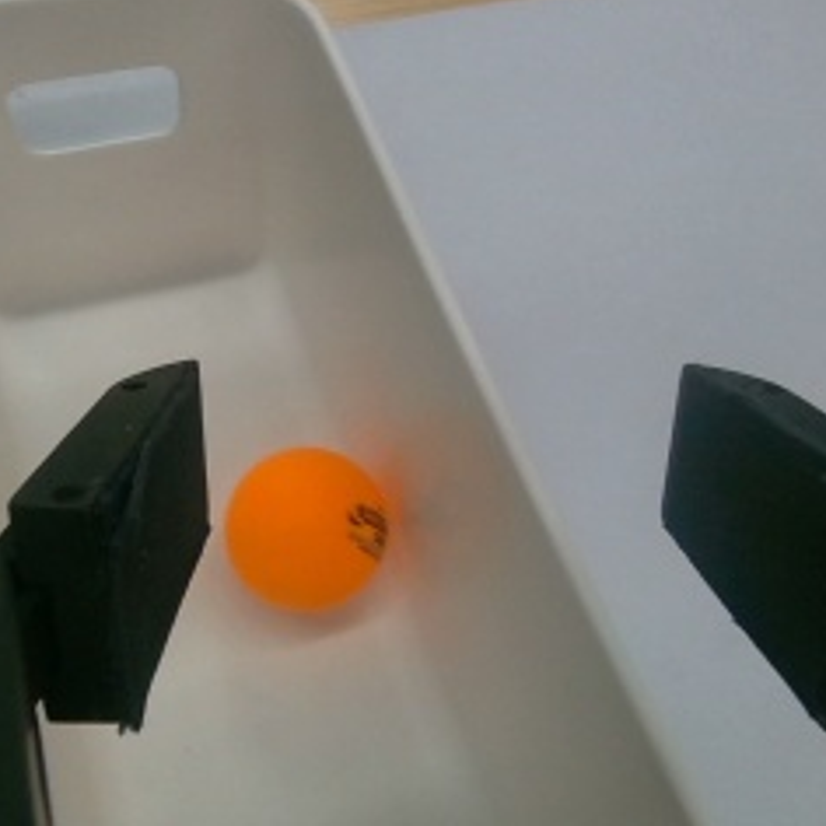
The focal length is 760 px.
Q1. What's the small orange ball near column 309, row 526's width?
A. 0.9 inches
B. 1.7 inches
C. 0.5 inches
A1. B.

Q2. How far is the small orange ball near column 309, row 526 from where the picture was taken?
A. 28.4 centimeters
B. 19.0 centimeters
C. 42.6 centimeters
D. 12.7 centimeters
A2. B.

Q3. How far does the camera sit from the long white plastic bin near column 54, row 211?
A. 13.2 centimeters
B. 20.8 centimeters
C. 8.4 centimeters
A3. B.

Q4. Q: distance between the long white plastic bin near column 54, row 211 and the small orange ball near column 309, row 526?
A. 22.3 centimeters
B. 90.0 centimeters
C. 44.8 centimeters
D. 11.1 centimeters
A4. D.

